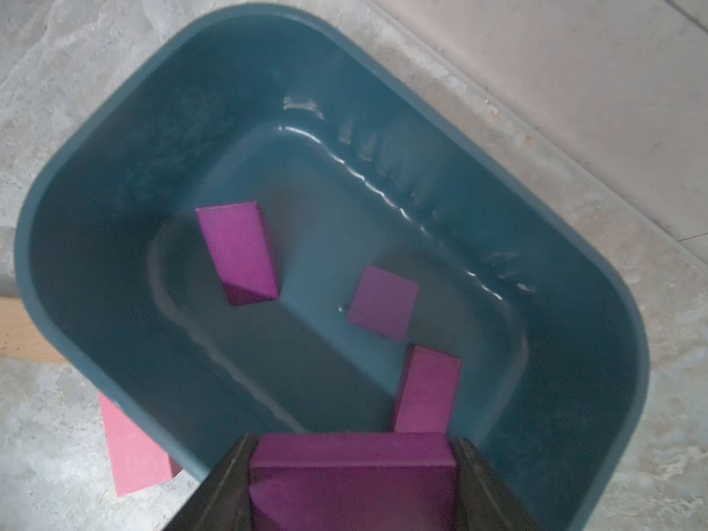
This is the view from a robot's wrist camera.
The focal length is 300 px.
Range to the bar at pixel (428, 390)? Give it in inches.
6.5 inches
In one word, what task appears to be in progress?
Sorting
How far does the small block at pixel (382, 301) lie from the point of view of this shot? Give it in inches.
6.1 inches
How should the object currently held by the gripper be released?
Lower it gently towards the bottom of the container before opening the jaws, keeping clear of the pieces already there.
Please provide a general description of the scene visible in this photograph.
A teal container with rounded corners rests on a mottled, light-coloured surface and holds several purple blocks. Another purple block is held between the gripper's jaws at the bottom of the view. A pink block and part of a wooden-coloured piece lie outside the container.
